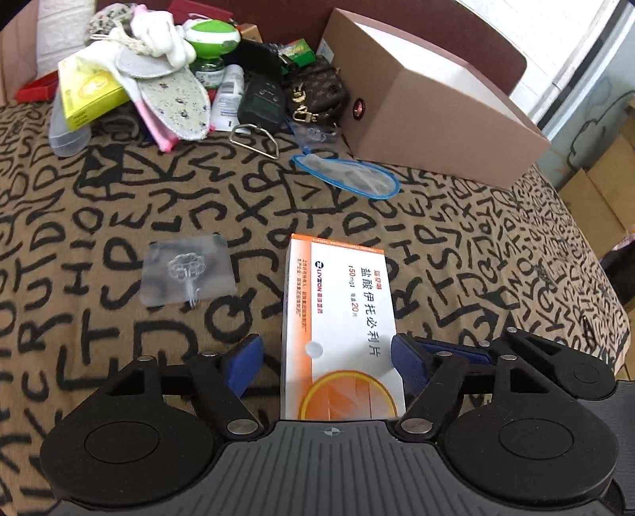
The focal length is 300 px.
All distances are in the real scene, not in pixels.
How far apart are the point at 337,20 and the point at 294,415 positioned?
0.474 metres

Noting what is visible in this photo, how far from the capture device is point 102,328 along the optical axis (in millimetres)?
129

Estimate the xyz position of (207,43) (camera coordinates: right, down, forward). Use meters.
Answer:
(-0.121, -0.225, 0.213)

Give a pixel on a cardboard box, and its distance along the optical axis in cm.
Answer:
[429, 103], 25.0 cm

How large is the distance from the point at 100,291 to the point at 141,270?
31mm

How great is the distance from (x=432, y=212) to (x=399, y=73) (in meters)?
0.148

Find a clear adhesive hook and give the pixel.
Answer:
(187, 274)

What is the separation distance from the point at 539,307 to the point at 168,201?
0.383m

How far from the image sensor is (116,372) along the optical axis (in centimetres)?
12.0

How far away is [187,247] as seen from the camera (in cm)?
17.6

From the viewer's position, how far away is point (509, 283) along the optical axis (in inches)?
11.01

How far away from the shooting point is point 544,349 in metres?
0.139

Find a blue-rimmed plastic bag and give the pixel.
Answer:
(349, 175)

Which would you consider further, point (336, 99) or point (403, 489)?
point (336, 99)

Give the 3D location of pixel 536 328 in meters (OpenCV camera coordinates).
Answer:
(0.221, 0.062, 0.256)

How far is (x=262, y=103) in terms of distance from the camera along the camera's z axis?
0.265 meters

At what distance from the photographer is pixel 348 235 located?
0.764ft

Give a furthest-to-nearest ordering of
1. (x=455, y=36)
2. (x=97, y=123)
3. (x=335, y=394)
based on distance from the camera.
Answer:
(x=455, y=36)
(x=97, y=123)
(x=335, y=394)

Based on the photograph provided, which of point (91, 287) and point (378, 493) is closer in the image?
point (378, 493)

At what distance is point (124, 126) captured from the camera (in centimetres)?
20.9
